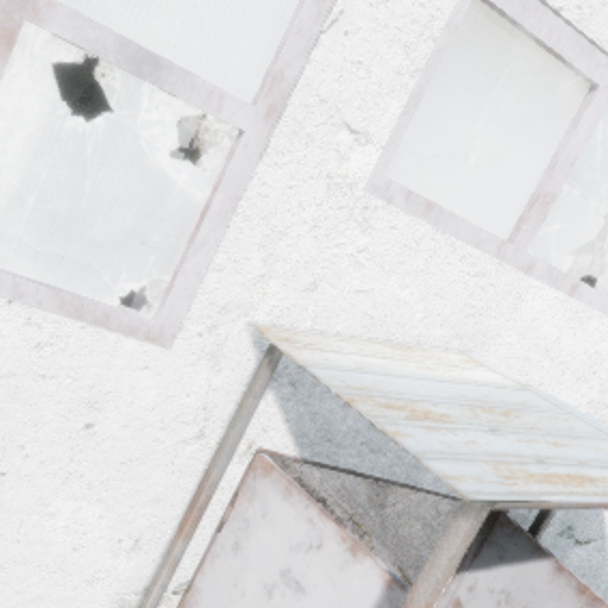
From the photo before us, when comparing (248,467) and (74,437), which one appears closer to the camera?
(74,437)

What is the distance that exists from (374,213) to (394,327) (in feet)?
2.48

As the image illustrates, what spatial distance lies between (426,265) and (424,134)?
6283 millimetres

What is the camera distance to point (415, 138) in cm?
1020

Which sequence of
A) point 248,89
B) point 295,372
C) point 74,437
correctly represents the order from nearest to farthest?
point 74,437
point 295,372
point 248,89

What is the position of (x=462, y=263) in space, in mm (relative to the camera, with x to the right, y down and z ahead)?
(898, -256, 4422)

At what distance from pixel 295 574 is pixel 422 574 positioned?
1.22 m

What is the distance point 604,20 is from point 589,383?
2515mm

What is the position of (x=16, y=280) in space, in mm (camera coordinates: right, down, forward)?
(-1346, -111, 3000)

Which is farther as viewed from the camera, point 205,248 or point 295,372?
point 295,372

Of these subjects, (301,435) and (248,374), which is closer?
(248,374)

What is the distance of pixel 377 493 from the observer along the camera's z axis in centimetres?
887

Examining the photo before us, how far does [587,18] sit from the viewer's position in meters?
4.24

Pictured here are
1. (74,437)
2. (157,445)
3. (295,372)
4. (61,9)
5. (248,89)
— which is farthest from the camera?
(248,89)

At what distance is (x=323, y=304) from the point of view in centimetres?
397

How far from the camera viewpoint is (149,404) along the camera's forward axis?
3.59m

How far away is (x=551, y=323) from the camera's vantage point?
5049 millimetres

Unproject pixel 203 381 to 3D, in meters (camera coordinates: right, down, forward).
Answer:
(-0.57, 0.42, 3.72)

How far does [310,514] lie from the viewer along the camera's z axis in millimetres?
3781

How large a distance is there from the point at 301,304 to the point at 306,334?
0.58 feet

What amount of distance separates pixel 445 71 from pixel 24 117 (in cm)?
1386

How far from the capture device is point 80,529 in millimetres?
3636

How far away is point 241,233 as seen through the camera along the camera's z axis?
3.52 meters
